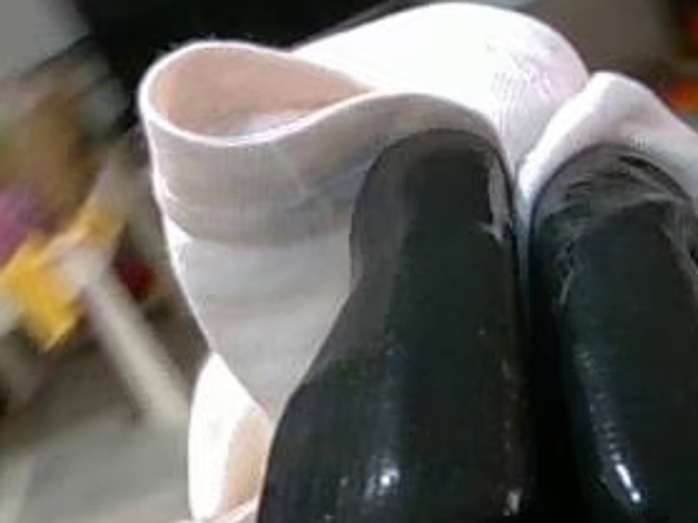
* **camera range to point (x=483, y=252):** 7.3 cm.
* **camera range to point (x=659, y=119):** 9.7 cm.
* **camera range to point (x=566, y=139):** 9.0 cm.
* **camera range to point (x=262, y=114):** 10.2 cm.
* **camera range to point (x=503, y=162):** 8.9 cm.
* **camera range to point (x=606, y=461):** 6.1 cm.
